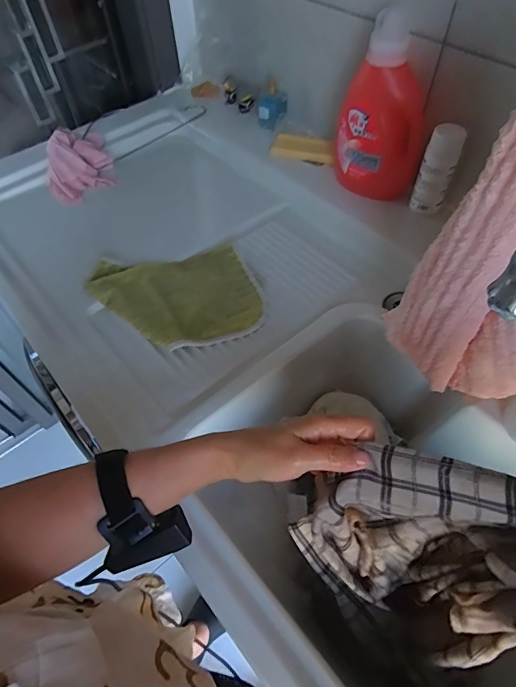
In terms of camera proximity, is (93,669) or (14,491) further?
(14,491)

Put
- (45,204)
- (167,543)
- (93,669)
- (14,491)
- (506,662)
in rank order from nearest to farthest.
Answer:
(93,669) → (14,491) → (167,543) → (506,662) → (45,204)

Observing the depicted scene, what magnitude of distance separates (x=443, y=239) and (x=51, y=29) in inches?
31.62

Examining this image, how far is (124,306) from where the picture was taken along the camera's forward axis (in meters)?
0.60

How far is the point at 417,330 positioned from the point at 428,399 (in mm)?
156

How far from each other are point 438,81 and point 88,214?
26.83 inches

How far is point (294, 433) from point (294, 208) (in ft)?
1.77

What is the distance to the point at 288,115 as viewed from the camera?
0.80m

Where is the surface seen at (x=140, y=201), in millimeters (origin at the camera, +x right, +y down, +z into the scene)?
(-259, -312, 904)

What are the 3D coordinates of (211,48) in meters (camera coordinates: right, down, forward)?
(-0.098, -0.624, 0.868)

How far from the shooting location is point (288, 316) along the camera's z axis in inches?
23.76

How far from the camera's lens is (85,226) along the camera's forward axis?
0.88 metres

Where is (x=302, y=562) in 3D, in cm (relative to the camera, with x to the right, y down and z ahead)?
(6.0, 29.9, 56.0)

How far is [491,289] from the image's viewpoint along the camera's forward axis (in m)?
0.25

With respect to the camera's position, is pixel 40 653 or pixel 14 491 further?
pixel 14 491

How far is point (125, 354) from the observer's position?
23.57 inches

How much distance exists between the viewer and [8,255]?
33.20 inches

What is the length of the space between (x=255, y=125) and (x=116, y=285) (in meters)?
0.52

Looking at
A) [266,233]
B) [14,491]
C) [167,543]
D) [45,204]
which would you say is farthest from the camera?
[45,204]

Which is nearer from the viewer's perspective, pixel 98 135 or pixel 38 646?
pixel 38 646

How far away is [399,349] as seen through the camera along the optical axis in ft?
1.78

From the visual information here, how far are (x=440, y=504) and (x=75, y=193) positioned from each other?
0.78 metres

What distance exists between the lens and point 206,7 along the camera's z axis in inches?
32.24
